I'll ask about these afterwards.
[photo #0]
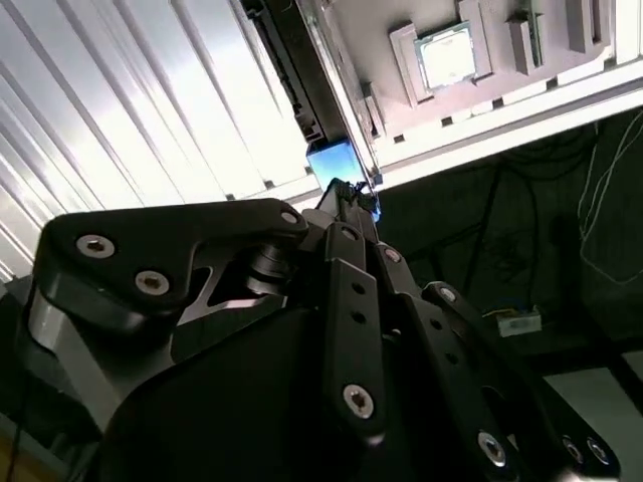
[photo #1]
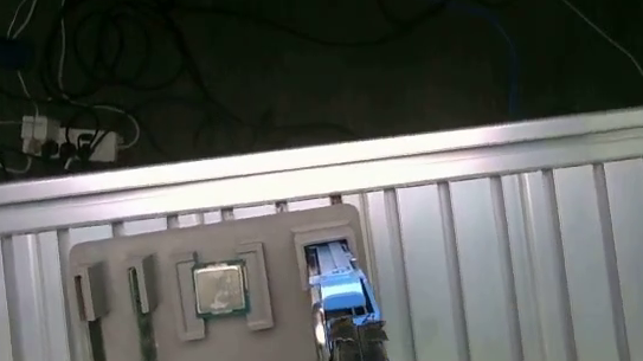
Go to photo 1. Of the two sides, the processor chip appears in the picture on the left.
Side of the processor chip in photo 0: right.
